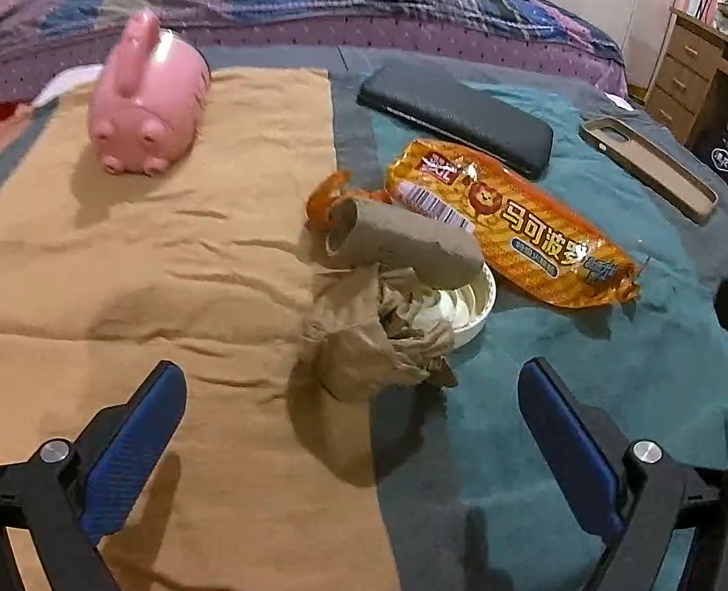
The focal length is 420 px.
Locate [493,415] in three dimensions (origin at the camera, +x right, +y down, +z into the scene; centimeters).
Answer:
(5.0, 4.8, 15.5)

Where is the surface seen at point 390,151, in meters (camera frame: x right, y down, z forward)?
(0.018, -0.095, 0.268)

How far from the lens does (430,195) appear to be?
194 millimetres

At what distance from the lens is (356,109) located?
0.952ft

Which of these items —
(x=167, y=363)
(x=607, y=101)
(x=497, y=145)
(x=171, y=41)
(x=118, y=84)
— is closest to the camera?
(x=167, y=363)

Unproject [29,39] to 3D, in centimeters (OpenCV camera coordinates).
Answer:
(-73.9, -53.9, 57.1)

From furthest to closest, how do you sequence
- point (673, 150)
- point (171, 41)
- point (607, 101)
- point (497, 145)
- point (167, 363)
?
point (607, 101) > point (673, 150) > point (497, 145) > point (171, 41) > point (167, 363)

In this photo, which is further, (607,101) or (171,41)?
(607,101)

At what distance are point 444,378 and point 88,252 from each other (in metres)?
0.174

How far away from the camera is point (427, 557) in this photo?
0.375ft

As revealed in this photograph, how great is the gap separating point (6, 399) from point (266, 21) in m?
0.783

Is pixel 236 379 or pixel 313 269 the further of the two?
pixel 313 269

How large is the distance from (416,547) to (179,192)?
0.206m

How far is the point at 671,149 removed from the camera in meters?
0.346

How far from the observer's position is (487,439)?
14.8cm

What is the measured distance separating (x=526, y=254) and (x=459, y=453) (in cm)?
10.6

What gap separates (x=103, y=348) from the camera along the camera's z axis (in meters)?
0.146

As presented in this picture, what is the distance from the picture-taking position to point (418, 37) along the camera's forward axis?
72.6cm

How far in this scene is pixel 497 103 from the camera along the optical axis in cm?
31.0

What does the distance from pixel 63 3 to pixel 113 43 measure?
28.4 centimetres

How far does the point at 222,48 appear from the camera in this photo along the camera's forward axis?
0.353m

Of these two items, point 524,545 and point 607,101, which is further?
point 607,101

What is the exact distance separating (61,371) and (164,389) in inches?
3.00
